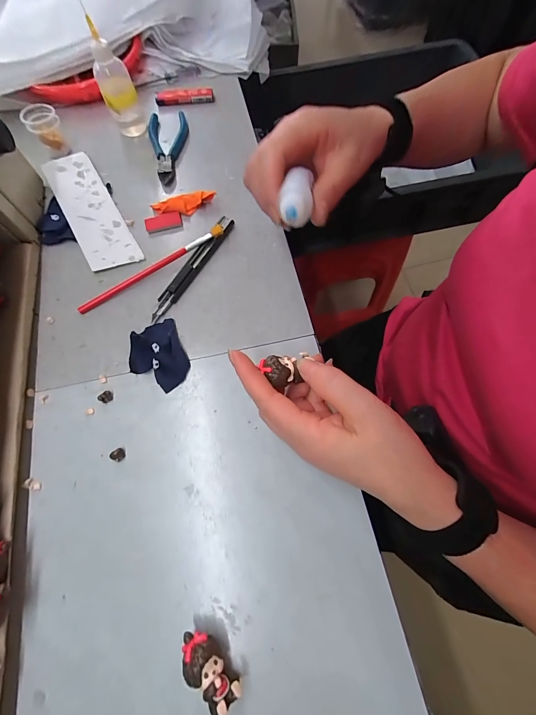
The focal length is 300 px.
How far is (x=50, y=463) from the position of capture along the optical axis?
0.840 feet

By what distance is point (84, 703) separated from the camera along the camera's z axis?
199mm

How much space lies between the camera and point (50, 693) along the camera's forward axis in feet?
0.660

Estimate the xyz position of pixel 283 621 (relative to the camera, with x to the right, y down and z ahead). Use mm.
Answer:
(11, 184, 211)

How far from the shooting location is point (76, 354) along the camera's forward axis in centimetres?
29.1

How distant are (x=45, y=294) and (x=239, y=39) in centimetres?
48.0

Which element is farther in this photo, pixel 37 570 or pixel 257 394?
pixel 37 570

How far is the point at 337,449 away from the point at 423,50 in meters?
0.956

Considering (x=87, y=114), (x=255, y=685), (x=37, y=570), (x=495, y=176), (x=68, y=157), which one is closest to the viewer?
(x=255, y=685)

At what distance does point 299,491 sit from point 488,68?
0.447 metres

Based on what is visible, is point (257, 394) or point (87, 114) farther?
point (87, 114)

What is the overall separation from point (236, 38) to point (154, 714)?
769mm

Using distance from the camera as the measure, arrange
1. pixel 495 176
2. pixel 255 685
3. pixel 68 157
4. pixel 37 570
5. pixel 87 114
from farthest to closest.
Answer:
pixel 495 176 → pixel 87 114 → pixel 68 157 → pixel 37 570 → pixel 255 685

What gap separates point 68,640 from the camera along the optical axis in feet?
0.693

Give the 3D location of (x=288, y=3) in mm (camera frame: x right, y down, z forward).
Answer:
(95, -1652, 1415)

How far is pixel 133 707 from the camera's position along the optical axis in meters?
0.198

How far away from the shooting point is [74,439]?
0.263m

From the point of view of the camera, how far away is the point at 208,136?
1.326 feet

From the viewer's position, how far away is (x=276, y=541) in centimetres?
22.6

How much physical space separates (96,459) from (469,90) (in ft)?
1.646

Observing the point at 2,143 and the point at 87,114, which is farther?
the point at 87,114

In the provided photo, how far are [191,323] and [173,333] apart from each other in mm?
20

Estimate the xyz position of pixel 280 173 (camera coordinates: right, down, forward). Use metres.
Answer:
(0.009, -0.129, 0.212)
